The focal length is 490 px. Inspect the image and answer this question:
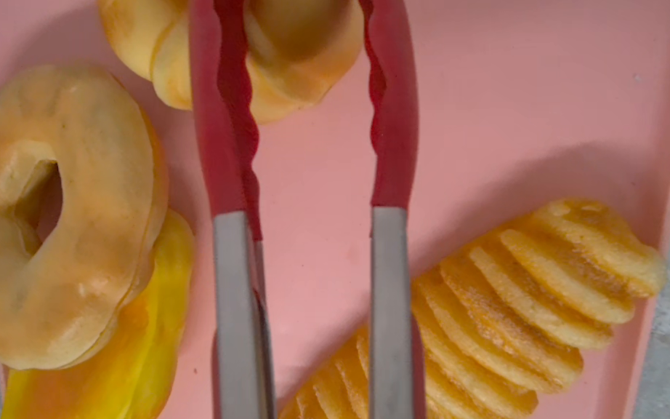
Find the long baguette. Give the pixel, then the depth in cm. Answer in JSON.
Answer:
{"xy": [507, 320], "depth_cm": 15.8}

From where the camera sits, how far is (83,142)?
16.3 cm

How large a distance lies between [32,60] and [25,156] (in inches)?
1.75

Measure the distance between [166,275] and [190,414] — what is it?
0.256 ft

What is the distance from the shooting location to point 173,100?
5.80 inches

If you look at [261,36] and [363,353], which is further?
[363,353]

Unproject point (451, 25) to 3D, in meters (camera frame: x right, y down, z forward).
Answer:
(0.040, -0.058, 0.172)

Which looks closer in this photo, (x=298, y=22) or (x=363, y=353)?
(x=298, y=22)

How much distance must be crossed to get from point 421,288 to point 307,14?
97mm

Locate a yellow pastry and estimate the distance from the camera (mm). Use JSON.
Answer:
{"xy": [91, 410], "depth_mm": 181}

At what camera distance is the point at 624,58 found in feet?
0.54

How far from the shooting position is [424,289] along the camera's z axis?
0.583 ft

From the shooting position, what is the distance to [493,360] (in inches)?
6.24

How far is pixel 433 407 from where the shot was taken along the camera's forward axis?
170 mm

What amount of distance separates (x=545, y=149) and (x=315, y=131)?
8.3 centimetres

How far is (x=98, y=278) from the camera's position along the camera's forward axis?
0.15 m

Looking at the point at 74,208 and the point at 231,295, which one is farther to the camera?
the point at 74,208

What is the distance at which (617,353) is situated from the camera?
18.1 centimetres

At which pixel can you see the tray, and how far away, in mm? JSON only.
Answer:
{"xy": [522, 3], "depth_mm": 167}

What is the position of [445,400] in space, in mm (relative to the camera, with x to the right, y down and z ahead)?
(37, 61, 164)

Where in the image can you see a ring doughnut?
(76,260)
